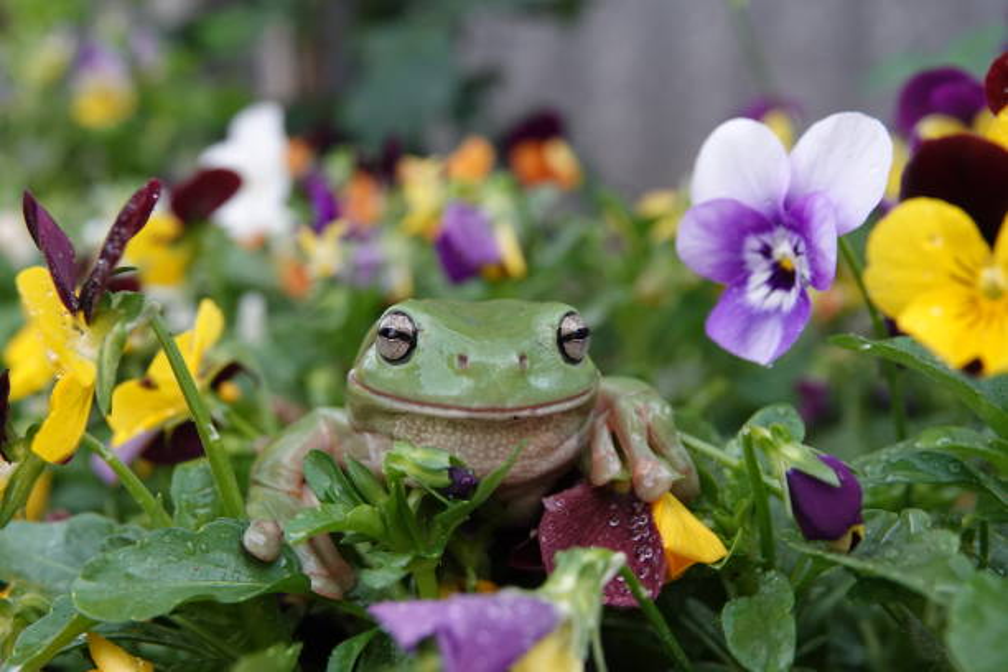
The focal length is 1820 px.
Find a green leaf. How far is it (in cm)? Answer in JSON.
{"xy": [180, 574], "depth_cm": 26.7}
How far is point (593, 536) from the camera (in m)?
0.271
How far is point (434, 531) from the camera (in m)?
0.270
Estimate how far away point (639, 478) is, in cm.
26.8
